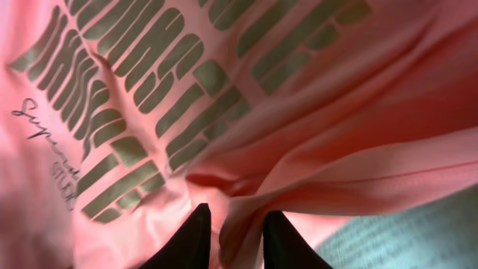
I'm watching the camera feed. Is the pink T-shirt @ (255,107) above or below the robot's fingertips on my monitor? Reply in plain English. The pink T-shirt @ (255,107) appears above the robot's fingertips in the image.
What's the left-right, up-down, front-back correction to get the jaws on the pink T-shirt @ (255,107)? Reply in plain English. That's 0.4 inches right, 1.1 inches up and 2.2 inches forward.
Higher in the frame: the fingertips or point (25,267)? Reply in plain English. In the frame, the fingertips appear higher than point (25,267).
